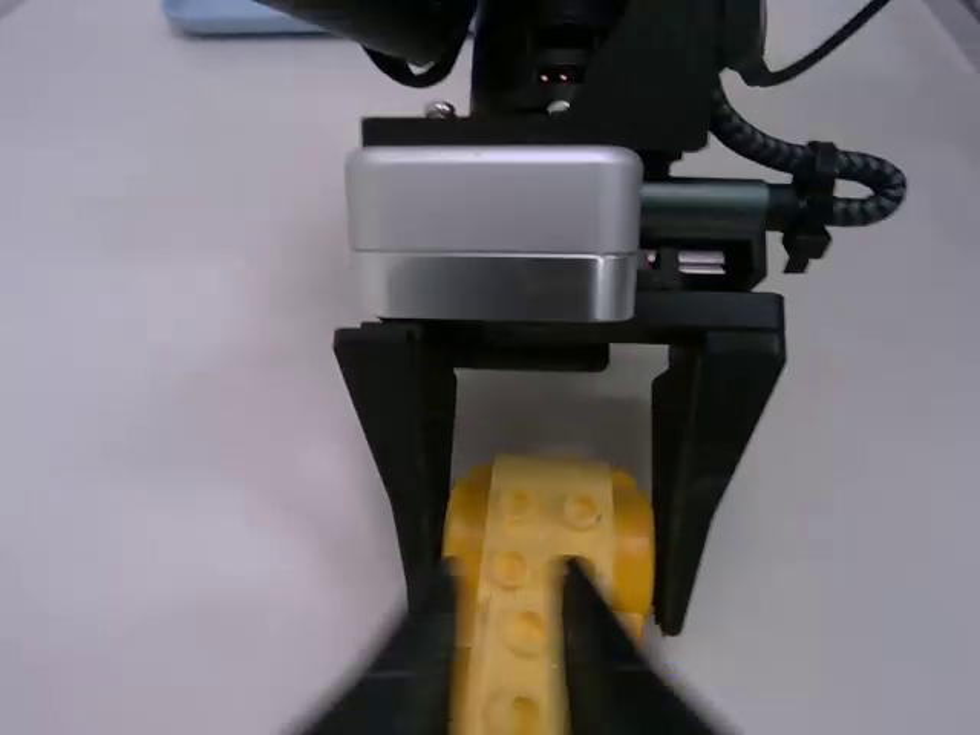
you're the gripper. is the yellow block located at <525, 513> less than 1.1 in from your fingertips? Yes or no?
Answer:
No
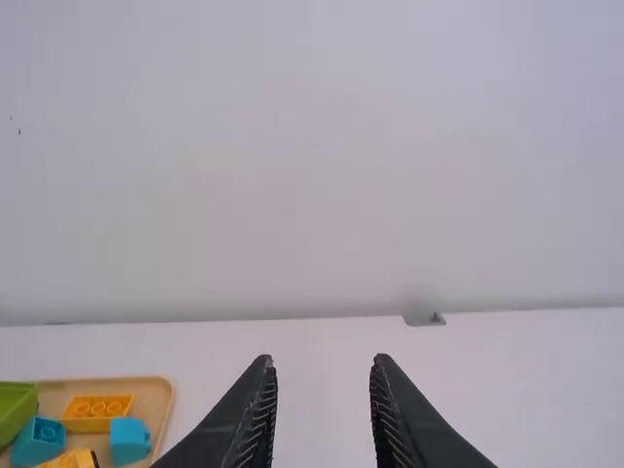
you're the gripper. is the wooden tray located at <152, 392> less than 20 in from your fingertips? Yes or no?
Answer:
Yes
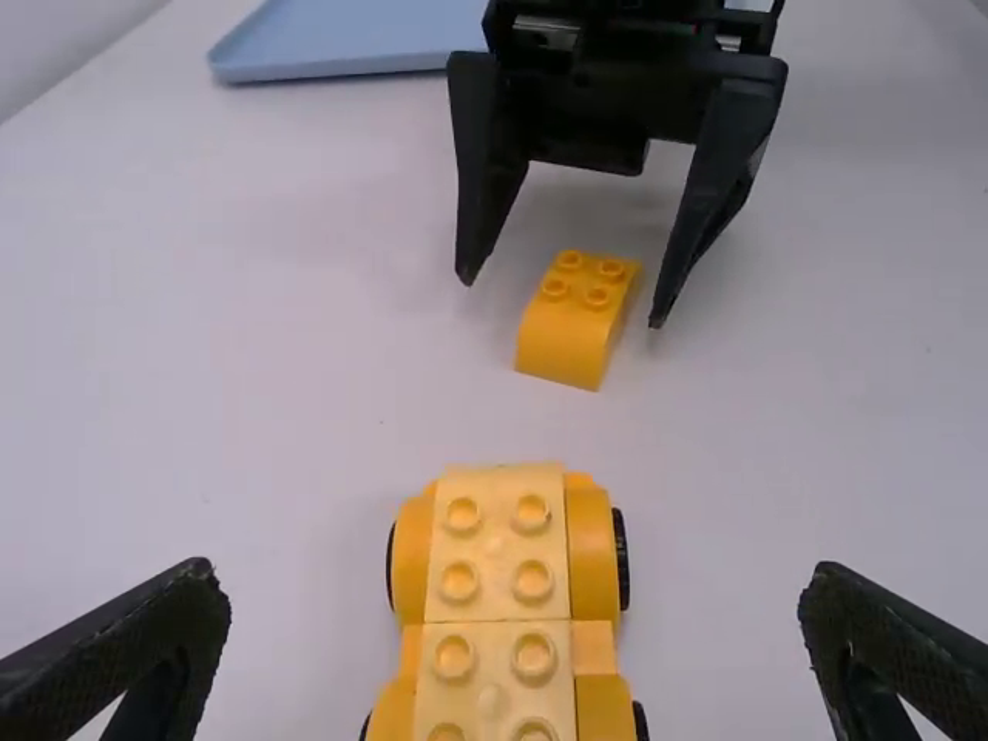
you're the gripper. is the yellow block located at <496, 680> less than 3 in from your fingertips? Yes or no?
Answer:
Yes
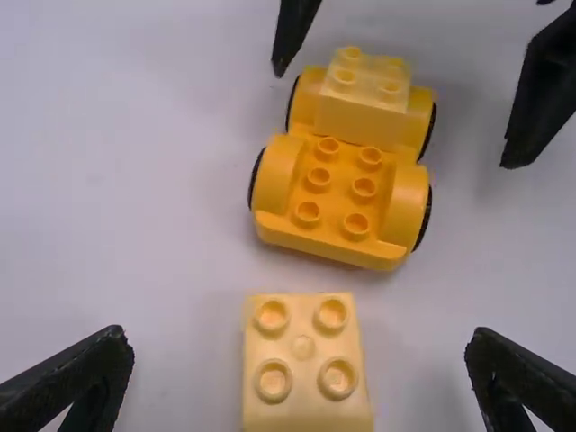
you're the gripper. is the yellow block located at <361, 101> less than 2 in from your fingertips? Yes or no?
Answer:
No
